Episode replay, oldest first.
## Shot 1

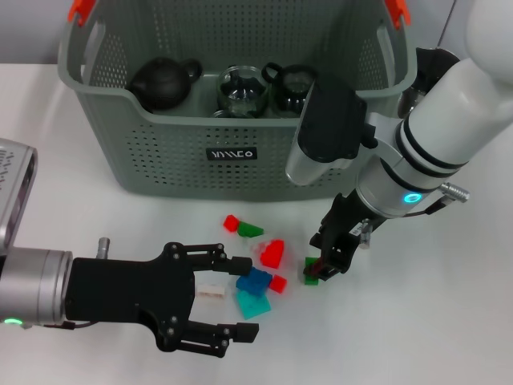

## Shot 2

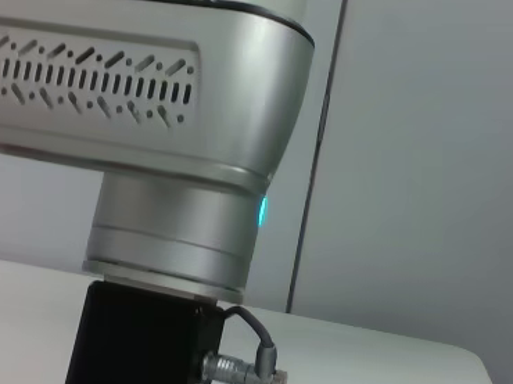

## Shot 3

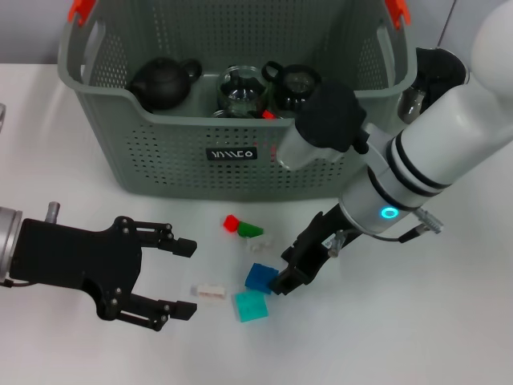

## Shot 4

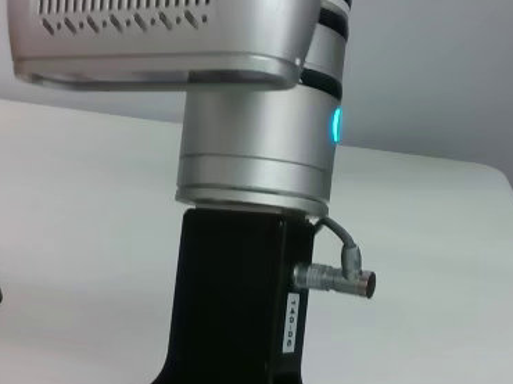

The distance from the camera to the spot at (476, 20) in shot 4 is 83.3 cm.
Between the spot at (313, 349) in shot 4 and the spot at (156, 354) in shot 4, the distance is 9.4 cm.
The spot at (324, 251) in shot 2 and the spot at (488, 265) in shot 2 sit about 16.1 cm from each other.
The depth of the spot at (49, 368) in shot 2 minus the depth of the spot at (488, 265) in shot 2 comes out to -22.6 cm.
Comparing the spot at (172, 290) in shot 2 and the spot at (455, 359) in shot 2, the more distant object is the spot at (455, 359) in shot 2.
